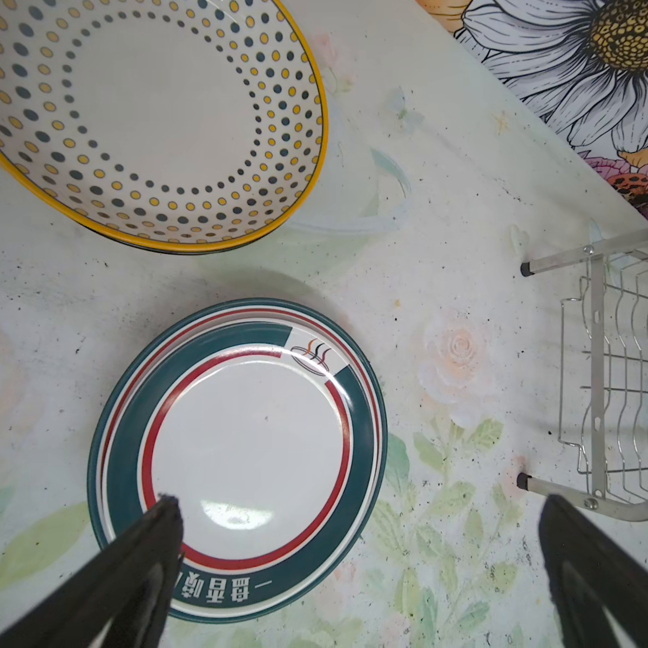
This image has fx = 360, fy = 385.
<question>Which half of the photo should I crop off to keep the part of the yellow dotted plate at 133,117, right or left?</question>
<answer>right</answer>
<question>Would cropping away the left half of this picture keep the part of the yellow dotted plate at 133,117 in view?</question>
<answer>no</answer>
